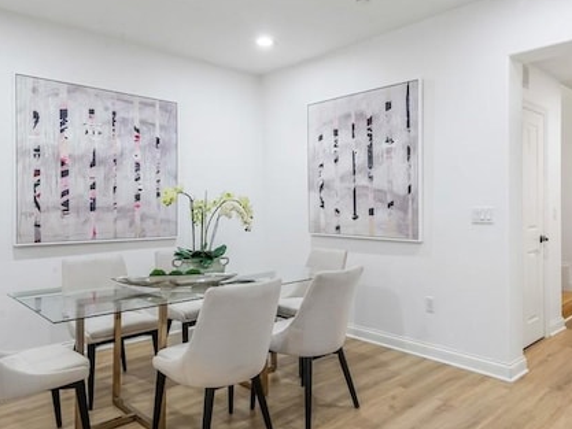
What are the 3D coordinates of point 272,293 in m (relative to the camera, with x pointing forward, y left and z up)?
(2.16, 0.06, -0.38)

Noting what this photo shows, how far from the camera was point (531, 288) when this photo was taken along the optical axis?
151 inches

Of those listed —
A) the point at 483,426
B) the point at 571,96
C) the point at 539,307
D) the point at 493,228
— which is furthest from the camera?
the point at 571,96

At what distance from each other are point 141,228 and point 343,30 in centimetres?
243

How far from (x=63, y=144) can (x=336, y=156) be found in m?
2.26

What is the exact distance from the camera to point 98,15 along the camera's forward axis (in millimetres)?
3641

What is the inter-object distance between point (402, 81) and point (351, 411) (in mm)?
2553

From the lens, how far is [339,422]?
8.35 ft

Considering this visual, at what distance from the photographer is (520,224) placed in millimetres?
3135

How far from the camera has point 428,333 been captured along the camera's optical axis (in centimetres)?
356

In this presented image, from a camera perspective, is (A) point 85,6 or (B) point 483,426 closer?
(B) point 483,426

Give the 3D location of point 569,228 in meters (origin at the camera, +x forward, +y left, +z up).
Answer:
(5.29, -3.45, -0.17)

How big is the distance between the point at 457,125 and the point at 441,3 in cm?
87

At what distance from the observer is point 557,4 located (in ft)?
9.07

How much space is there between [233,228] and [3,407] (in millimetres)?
2505

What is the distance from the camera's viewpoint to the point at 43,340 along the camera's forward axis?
12.3ft

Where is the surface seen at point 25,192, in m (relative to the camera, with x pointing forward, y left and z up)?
(3.61, 1.93, 0.16)

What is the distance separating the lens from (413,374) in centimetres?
322

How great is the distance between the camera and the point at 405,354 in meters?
3.65

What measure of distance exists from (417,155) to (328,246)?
4.33 ft

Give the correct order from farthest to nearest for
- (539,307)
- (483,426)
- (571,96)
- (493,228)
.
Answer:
(571,96) → (539,307) → (493,228) → (483,426)

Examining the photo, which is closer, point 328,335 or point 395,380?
point 328,335

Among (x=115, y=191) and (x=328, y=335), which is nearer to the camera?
(x=328, y=335)
